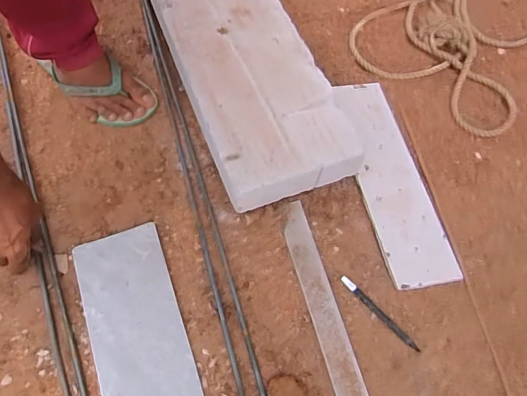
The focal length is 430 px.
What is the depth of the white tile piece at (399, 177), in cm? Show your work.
Edge pixels: (347, 85), (431, 286)
Physical span across the line of sight ≈ 34.3 cm
Span in pixels = √((431 - 347)² + (286 - 85)²) = 218 px
Depth = focal length · physical span / span in pixels = 430 · 34.3 / 218 = 67.7 cm
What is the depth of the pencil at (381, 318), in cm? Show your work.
Edge pixels: (341, 277), (419, 352)
Physical span across the line of sight ≈ 14.7 cm
Span in pixels = √((419 - 341)² + (352 - 277)²) = 108 px
Depth = focal length · physical span / span in pixels = 430 · 14.7 / 108 = 58.5 cm
